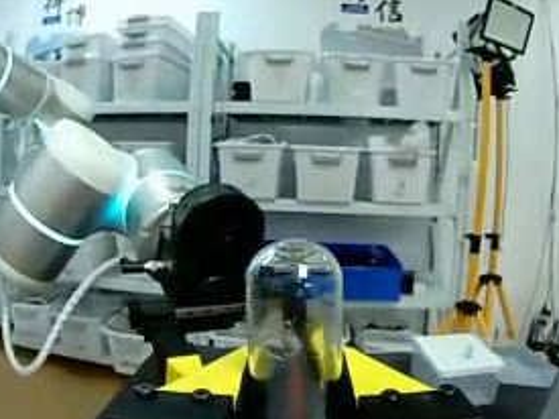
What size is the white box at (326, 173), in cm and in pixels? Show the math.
Actual size ≈ 24.2 cm
Edge pixels: (298, 172), (357, 175)
Size in pixels = √((357 - 298)² + (175 - 172)²) = 59 px
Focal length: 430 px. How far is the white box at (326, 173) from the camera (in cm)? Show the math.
Depth = focal length · actual size / size in pixels = 430 · 24.2 / 59 = 176.4 cm
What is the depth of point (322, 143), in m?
2.241
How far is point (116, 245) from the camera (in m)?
1.982
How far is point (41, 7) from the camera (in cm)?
238.7
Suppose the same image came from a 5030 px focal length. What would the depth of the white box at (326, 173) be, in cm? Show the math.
Depth = focal length · actual size / size in pixels = 5030 · 24.2 / 59 = 2063.2 cm
